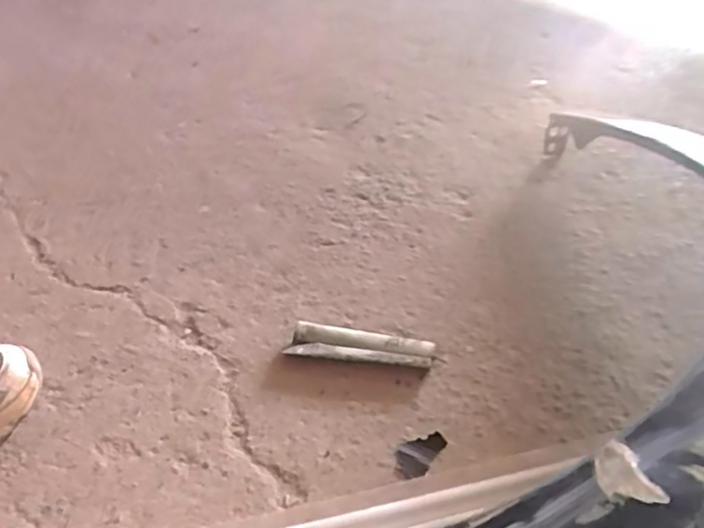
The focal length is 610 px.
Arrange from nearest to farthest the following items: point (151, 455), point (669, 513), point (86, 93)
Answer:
point (669, 513) → point (151, 455) → point (86, 93)

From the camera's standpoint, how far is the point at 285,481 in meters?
0.497

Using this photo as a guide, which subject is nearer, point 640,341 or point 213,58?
point 640,341

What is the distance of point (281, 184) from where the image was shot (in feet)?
2.685

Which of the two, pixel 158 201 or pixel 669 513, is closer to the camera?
pixel 669 513

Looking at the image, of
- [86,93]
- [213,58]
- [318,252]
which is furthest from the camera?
[213,58]

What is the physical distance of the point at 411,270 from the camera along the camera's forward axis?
2.279 ft

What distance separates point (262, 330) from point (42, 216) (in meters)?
0.351

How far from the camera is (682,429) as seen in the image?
1.143 ft

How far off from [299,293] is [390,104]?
47.7cm

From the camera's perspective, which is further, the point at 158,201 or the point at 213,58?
the point at 213,58

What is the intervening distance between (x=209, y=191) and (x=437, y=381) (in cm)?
41.0

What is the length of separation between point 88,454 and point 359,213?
0.420 metres

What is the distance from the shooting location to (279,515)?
449 mm

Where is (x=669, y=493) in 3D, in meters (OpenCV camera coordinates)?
(0.166, 0.120, 0.320)

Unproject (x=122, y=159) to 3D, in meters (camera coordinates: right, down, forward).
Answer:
(-0.330, -0.151, 0.879)

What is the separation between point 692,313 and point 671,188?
0.793 feet

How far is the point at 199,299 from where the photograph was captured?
65.5 cm

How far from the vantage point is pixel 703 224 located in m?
0.751

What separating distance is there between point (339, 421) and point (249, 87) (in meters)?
0.673

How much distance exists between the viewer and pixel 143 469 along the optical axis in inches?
19.86

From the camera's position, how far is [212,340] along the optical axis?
2.017 ft

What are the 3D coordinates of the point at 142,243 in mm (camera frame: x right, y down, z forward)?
(-250, -25, 727)
